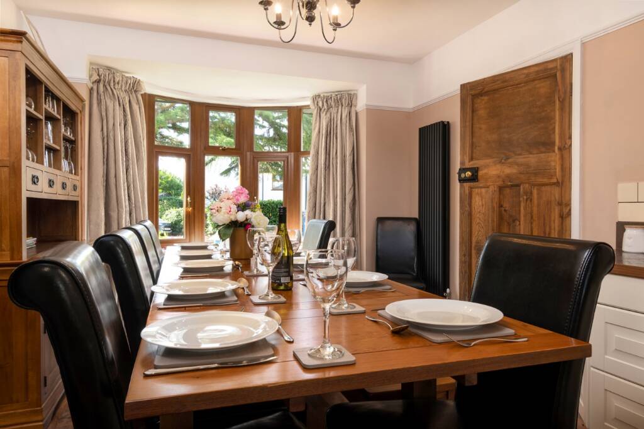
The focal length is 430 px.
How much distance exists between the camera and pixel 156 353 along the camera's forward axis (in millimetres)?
852

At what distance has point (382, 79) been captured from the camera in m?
4.42

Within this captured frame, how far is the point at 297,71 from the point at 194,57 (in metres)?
0.94

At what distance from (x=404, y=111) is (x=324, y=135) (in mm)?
866

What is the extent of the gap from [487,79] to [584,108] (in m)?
0.70

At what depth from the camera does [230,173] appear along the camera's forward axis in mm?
4980

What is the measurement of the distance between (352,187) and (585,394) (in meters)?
2.81

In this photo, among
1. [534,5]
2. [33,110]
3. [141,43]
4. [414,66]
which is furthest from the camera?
[414,66]

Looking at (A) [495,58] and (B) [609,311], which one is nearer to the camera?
(B) [609,311]

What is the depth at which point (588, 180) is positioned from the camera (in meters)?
2.61

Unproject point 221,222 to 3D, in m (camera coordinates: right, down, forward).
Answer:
(-0.53, 0.04, 2.28)

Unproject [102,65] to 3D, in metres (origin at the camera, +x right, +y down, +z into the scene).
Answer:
(-1.93, -1.31, 3.80)

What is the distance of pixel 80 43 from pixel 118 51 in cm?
28

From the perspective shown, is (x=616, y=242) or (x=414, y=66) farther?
(x=414, y=66)

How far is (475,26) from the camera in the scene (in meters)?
3.59

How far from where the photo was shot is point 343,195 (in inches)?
177

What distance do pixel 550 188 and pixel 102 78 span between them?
12.0 ft

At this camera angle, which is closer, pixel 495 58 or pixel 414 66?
pixel 495 58

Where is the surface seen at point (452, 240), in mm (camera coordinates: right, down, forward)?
(1193, 241, 3953)

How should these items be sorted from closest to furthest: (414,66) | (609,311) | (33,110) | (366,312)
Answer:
(366,312) → (609,311) → (33,110) → (414,66)

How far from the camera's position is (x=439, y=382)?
2.07 m

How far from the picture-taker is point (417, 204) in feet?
14.5

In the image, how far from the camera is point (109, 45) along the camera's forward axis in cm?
357
